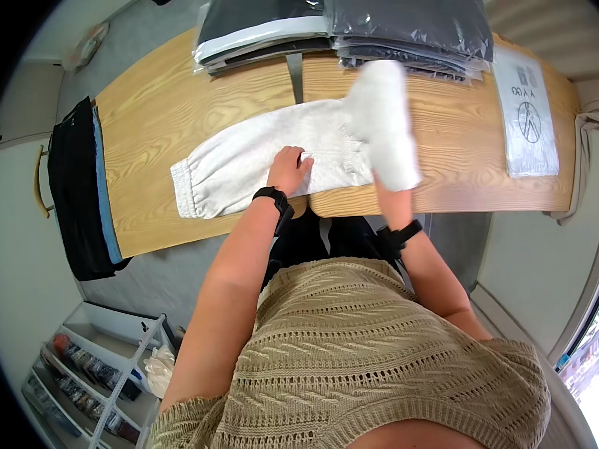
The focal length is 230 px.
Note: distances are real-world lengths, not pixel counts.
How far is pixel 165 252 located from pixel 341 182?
54.18 inches

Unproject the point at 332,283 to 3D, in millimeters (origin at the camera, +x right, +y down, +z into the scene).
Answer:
(46, 82, 312)

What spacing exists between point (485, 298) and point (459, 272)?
375mm

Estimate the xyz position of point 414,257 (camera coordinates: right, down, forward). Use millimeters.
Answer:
(190, 54, 345)

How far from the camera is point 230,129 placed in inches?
17.84

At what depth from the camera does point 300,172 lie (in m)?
0.447

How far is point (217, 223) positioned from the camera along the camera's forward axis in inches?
22.18

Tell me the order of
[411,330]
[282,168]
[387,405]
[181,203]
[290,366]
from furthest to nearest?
[181,203] → [282,168] → [411,330] → [290,366] → [387,405]

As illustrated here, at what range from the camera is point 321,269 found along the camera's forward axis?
382mm

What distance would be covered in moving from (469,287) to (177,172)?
1.886 meters

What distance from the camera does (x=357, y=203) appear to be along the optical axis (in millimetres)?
513

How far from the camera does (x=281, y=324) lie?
222 millimetres

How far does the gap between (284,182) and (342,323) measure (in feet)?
0.906

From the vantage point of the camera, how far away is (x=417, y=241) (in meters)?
0.352

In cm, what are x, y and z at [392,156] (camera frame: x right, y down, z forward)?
(12.5, -9.5, 28.7)

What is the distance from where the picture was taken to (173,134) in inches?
19.49

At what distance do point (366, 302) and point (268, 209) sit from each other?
21.2cm

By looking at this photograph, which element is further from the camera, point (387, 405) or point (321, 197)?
point (321, 197)

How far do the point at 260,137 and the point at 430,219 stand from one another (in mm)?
1361

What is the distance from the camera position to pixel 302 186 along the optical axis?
1.594 ft

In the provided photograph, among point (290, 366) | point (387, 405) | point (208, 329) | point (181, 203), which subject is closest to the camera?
point (387, 405)

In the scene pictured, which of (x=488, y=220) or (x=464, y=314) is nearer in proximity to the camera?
(x=464, y=314)

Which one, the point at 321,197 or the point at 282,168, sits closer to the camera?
the point at 282,168
